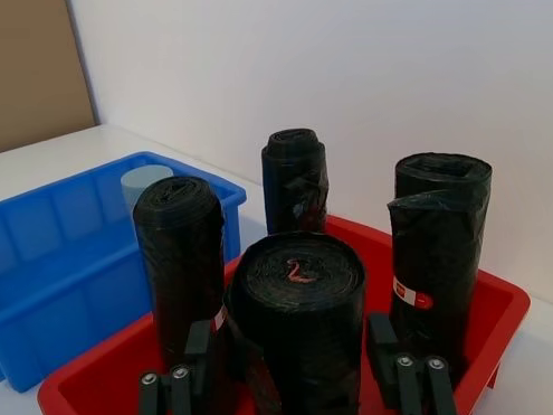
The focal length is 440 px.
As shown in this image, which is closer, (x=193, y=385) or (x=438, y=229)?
(x=193, y=385)

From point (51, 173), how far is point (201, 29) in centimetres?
31.2

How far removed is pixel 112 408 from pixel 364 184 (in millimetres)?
305

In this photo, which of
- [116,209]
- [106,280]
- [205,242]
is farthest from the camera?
[116,209]

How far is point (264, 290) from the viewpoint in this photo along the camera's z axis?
0.149 metres

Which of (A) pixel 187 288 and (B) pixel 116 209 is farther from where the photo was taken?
(B) pixel 116 209

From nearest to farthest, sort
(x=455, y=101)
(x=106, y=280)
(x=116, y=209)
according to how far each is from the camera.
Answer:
(x=106, y=280) → (x=455, y=101) → (x=116, y=209)

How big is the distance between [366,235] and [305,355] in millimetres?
209

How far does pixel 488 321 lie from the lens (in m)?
0.285

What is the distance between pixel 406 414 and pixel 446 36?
1.001ft

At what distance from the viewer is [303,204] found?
275 millimetres

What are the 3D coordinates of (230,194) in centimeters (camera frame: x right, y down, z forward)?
(-4.4, -1.3, 42.0)

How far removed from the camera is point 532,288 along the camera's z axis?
0.374 meters

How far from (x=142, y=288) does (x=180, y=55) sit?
1.161 ft

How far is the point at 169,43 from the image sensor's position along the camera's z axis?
59.4 cm

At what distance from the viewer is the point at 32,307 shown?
0.962 ft

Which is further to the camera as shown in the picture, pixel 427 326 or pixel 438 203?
pixel 427 326

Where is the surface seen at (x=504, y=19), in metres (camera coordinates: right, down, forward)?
(0.163, -0.135, 0.308)

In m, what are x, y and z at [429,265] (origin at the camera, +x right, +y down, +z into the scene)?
(0.080, 0.030, 0.231)

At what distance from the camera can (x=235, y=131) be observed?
1.867ft

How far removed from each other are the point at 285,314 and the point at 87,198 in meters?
0.391

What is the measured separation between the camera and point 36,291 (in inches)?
16.19

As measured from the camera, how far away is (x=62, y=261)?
17.54 inches
